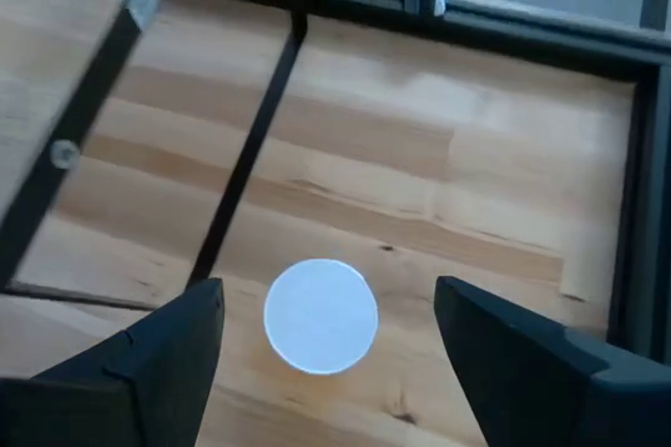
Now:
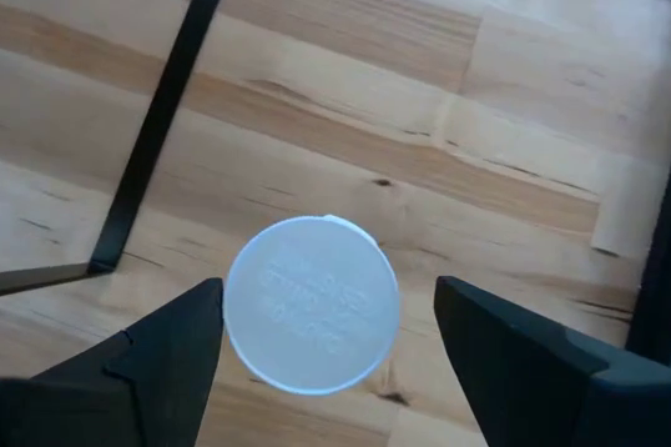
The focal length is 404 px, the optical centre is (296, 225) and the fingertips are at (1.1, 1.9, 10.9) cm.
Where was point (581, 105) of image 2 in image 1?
[537, 186]
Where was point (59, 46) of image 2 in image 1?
[163, 165]
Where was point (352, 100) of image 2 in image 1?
[361, 190]
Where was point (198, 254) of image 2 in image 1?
[251, 301]
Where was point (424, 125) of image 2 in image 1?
[416, 205]
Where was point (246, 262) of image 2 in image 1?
[275, 295]
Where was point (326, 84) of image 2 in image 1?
[342, 180]
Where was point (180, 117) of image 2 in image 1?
[240, 207]
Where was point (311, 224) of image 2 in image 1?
[317, 264]
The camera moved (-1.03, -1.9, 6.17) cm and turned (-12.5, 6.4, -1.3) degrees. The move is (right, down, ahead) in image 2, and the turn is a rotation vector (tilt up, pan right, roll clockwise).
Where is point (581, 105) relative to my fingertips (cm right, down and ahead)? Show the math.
In image 1: (537, 186)
Lens distortion: small
Corrected for the turn = (537, 186) rotated by (12.5, -6.4, 1.3) degrees = (490, 104)
Parallax in x = 490 - 581 = -91 px
Pixels from centre = 490 - 296 = 194 px
Depth = (focal length * move right - pixels from centre * move ahead) / parallax = (404 * (-1.03) - 194 * 6.17) / (-91) = (-416.12 - 1196.98) / (-91) = -1613.1 / (-91) = 17.7 cm
Right of the camera ~ 12.6 cm
Down from the camera ~ -5.4 cm
From the fingertips = (right, down, depth) - fingertips = (12.6, -5.4, 17.7) - (1.1, 1.9, 10.9) = (11.5, -7.3, 6.8) cm
Is that point where the fingertips would close? no
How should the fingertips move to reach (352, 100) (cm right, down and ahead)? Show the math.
In image 1: (361, 190)
Lens distortion: small
Corrected for the turn = (361, 190) rotated by (12.5, -6.4, 1.3) degrees = (319, 100)
Parallax in x = 319 - 352 = -33 px
Pixels from centre = 319 - 296 = 23 px
Depth = (focal length * move right - pixels from centre * move ahead) / parallax = (404 * (-1.03) - 23 * 6.17) / (-33) = (-416.12 - 141.91) / (-33) = -558.03 / (-33) = 16.9 cm
Right of the camera = (x - centre x) * depth / focal length = (352 - 296) * 16.9 / 404 = 2.3 cm
Down from the camera = (y - centre y) * depth / focal length = (100 - 225) * 16.9 / 404 = -5.2 cm
From the fingertips = (right, down, depth) - fingertips = (2.3, -5.2, 16.9) - (1.1, 1.9, 10.9) = (1.2, -7.1, 6.0) cm
Is that point where the fingertips would close? no
